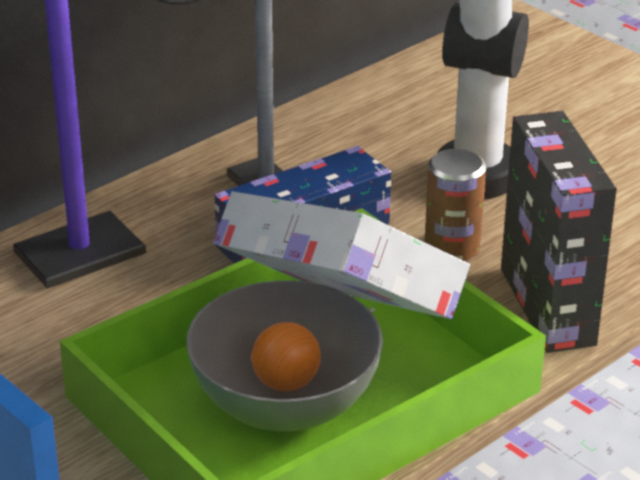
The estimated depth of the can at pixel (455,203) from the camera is 6.3 ft.
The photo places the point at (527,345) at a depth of 5.6 ft.
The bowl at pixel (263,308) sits 5.9 ft from the camera.
